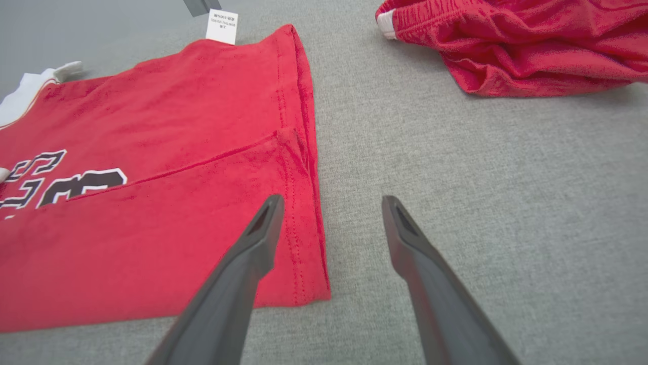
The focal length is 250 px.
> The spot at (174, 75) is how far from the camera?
22.7 centimetres.
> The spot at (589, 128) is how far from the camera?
15.2 centimetres.
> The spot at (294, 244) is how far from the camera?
14.0 centimetres.
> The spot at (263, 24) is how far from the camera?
27.1 centimetres.
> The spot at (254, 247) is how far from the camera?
7.7 centimetres.
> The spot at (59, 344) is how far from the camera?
14.4 centimetres.
